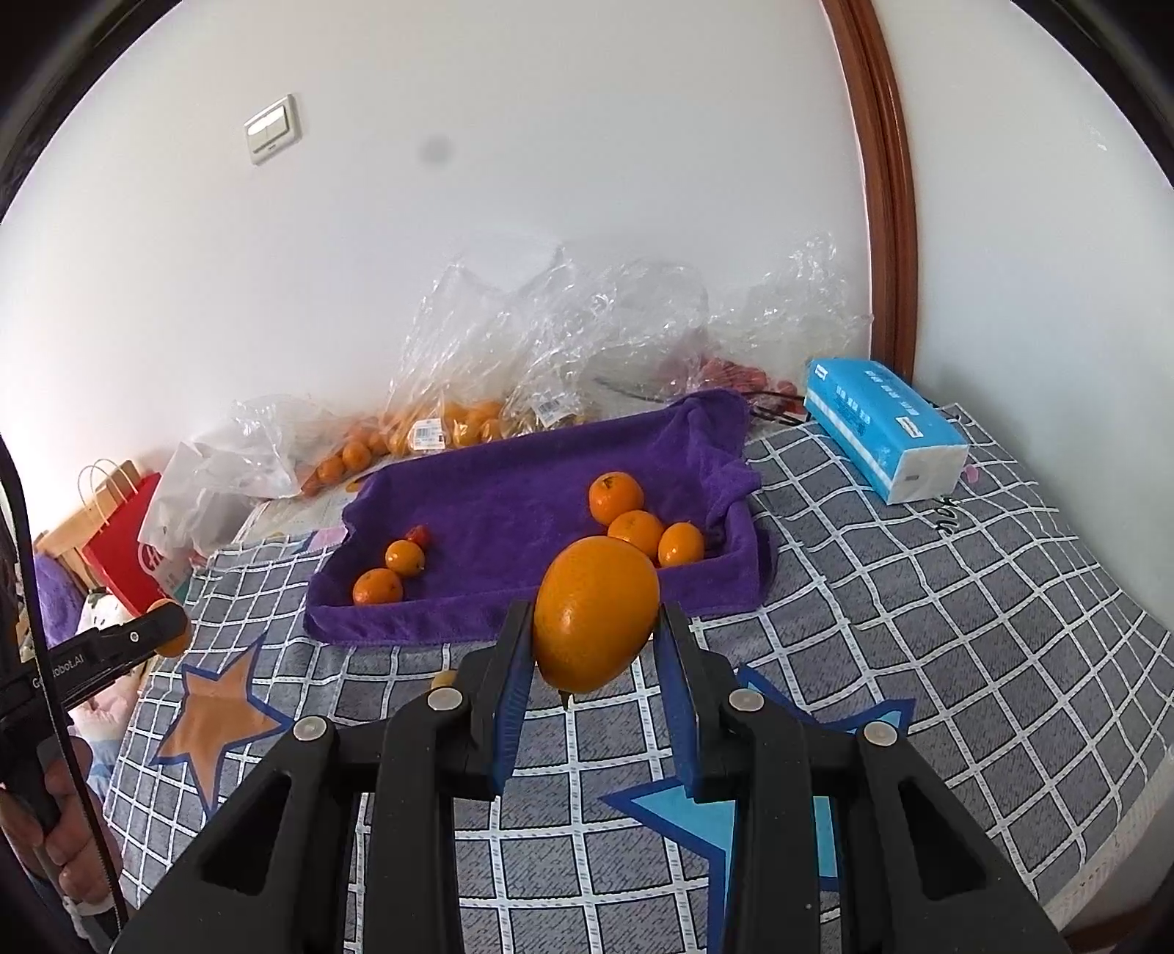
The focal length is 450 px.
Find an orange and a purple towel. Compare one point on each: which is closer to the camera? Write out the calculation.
Orange: at (596, 604), depth: about 10.5 cm
Purple towel: at (499, 508), depth: about 40.7 cm
Comparison: 10.5 < 40.7
Closer: orange
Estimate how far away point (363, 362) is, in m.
0.559
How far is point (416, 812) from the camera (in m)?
0.049
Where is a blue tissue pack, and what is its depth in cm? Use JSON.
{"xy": [890, 432], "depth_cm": 28.8}
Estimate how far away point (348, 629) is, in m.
0.292
